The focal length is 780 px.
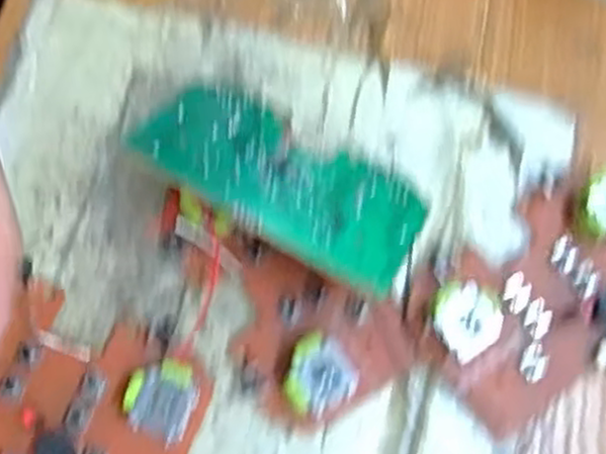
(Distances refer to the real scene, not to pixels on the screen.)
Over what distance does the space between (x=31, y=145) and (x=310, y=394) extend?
0.127 meters

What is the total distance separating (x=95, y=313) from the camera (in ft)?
0.836

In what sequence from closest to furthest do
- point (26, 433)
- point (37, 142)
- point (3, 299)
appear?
point (3, 299), point (26, 433), point (37, 142)

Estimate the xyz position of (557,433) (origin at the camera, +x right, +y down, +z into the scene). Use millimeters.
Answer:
(78, 63, 256)

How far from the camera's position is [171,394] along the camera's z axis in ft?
0.774

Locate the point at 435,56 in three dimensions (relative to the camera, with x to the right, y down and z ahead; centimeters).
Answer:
(4.9, -6.4, 29.1)

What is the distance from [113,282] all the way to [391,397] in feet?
0.316

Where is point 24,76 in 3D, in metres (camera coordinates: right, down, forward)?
(-0.102, -0.055, 0.276)

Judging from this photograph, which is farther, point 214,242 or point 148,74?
point 148,74

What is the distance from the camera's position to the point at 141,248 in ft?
0.857

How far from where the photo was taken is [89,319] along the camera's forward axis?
25.4 cm

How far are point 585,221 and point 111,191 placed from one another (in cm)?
15.9

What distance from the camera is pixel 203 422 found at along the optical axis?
9.77 inches

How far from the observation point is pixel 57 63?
0.278 meters

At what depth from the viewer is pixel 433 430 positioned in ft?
0.827

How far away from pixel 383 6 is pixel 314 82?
44 mm

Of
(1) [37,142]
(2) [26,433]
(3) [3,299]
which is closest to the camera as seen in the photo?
(3) [3,299]

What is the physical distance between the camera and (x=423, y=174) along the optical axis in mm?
273

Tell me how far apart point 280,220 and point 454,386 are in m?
0.077

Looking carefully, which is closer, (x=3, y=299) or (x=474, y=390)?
(x=3, y=299)

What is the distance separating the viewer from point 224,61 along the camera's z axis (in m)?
0.283

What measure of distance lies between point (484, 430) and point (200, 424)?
0.088m

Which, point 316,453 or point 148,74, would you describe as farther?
point 148,74
